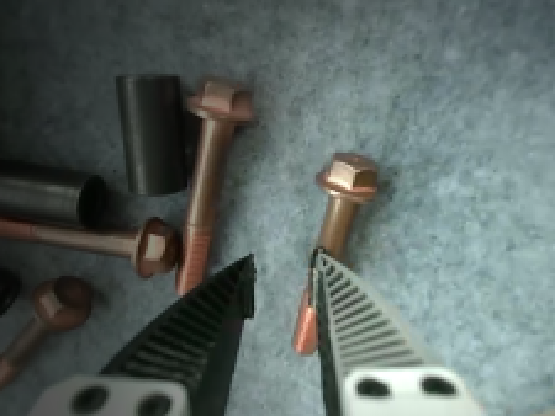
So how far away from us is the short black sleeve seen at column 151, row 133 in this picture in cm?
Roughly 11.2 centimeters.
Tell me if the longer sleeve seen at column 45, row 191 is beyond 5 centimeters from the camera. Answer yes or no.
Yes.
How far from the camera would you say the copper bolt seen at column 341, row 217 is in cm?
Depth: 12.1 centimeters.
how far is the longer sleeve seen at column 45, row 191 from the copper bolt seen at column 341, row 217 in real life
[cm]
About 9.2 centimeters, straight-line.
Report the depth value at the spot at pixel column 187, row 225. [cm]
12.7 centimeters from the camera.
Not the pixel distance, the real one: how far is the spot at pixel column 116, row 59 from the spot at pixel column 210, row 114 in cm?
About 4.2 centimeters.
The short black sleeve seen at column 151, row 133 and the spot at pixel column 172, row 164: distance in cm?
They're about 1.1 centimeters apart.
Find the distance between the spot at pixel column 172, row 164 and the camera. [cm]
Estimated at 11.6 centimeters.
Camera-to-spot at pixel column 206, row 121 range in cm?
Close to 11.2 centimeters.
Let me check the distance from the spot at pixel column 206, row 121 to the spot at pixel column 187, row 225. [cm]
Close to 3.5 centimeters.
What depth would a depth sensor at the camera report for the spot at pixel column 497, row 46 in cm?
Approximately 11.0 centimeters.
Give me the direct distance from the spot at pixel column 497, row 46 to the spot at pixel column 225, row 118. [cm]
About 7.9 centimeters, straight-line.
